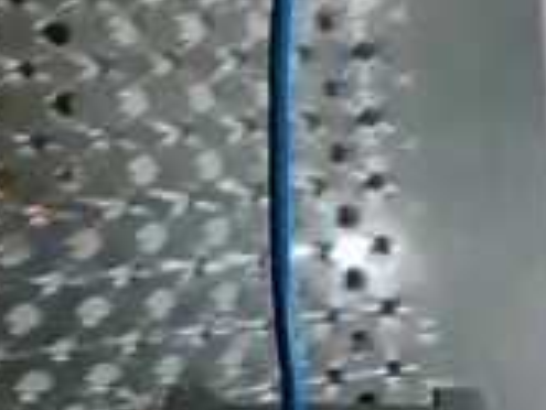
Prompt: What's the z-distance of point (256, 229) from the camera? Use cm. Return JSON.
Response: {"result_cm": 30.2}

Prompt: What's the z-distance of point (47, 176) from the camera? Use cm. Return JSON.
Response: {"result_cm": 28.9}

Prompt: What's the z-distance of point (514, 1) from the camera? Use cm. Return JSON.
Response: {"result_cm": 32.0}

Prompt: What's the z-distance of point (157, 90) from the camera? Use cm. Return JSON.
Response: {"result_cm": 29.6}

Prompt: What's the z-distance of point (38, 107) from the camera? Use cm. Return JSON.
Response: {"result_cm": 28.9}

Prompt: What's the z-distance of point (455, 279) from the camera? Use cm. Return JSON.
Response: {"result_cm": 31.6}

